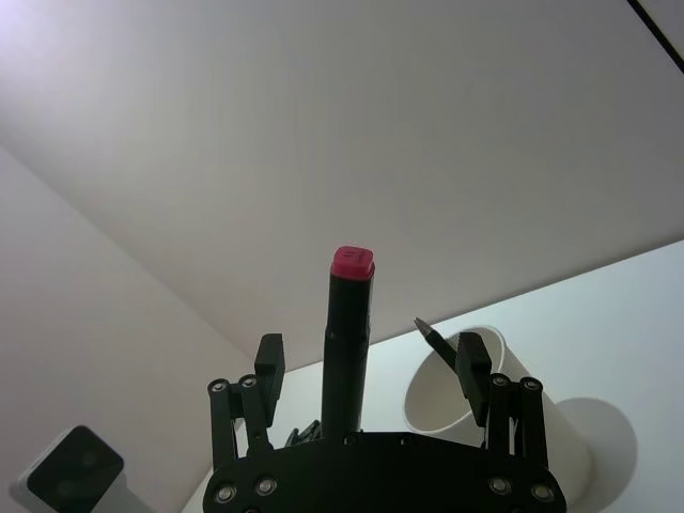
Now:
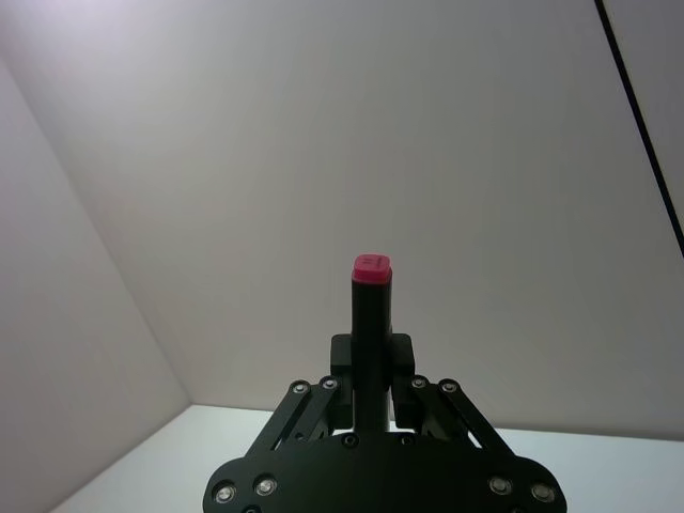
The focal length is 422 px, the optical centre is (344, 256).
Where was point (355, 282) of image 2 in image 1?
moved
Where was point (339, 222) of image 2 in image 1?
[330, 153]
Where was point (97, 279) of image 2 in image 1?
[147, 296]
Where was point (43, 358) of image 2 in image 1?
[130, 378]
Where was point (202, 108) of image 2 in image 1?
[169, 98]
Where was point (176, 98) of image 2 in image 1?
[143, 100]
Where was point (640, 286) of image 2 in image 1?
[628, 93]
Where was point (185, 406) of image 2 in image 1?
hidden
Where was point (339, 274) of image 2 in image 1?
[349, 202]
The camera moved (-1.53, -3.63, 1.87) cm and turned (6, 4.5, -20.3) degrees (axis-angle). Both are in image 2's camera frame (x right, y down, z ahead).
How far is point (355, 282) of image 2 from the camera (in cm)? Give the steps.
In image 1: it moved, so can't triangulate
Estimated depth ≈ 15.0 cm
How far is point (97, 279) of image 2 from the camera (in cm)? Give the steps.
In image 1: (147, 296)
Lens distortion: small
Without the rotation = (147, 296) rotated by (-6, -4.5, 20.3) degrees = (94, 262)
Disparity in y = 262 - 279 = -17 px
Pixels from centre = 262 - 256 = 6 px
Depth = (focal length · move down - pixels from centre · move ahead) / disparity = (422 · (-3.63) - 6 · 1.87) / (-17) = (-1531.86 - 11.22) / (-17) = -1543.08 / (-17) = 90.8 cm
